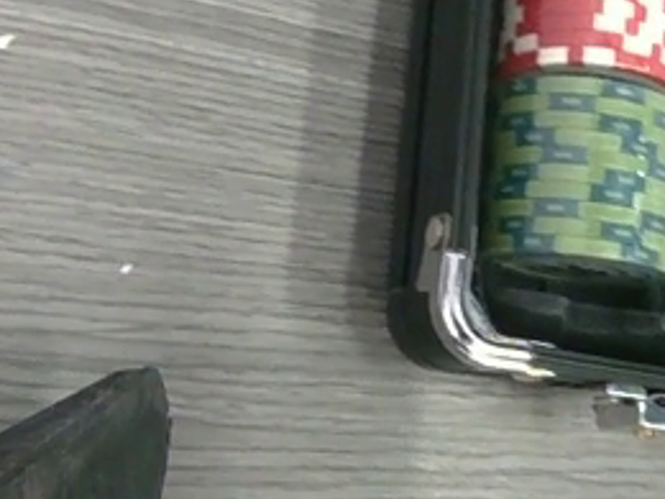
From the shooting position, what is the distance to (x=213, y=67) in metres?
0.22

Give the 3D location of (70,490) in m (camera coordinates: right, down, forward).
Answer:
(-0.026, 0.025, 0.118)

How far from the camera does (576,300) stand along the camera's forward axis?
0.712 feet

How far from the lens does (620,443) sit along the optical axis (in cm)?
24.6

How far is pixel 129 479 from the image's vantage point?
0.448 feet

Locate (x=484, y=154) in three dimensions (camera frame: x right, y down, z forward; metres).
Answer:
(0.030, -0.018, 0.211)

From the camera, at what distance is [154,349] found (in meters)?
0.21

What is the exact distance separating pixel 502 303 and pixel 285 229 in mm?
49

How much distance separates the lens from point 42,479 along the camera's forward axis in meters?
0.11

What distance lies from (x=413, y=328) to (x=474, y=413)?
3.7 centimetres

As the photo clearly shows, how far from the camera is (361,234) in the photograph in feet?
0.75

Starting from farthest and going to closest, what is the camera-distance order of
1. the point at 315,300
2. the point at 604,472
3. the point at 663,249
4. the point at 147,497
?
the point at 604,472, the point at 315,300, the point at 663,249, the point at 147,497

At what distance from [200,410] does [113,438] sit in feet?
0.27

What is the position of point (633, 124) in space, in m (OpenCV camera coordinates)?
(0.056, -0.023, 0.200)

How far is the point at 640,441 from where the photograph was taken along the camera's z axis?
0.815 feet

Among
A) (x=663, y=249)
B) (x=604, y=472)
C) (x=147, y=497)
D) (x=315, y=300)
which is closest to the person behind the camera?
(x=147, y=497)

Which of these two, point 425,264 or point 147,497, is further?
point 425,264

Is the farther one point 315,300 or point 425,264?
point 315,300

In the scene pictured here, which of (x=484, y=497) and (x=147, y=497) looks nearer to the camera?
(x=147, y=497)

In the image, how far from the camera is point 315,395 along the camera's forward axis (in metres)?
0.22

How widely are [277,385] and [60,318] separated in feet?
0.14

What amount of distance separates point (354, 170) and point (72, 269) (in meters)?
0.06

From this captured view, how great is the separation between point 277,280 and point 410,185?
32 mm
